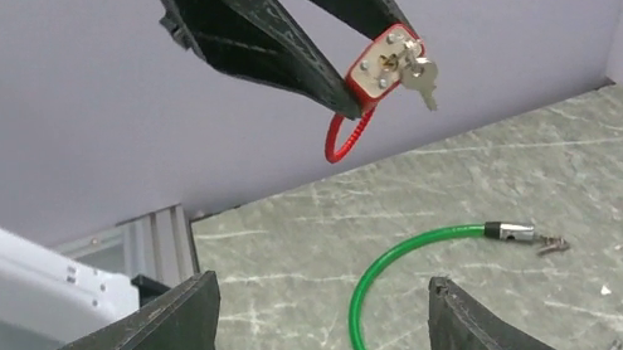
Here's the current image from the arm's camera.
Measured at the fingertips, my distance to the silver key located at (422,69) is 11 cm.
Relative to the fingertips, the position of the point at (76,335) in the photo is lower.
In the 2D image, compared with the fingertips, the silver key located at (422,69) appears higher.
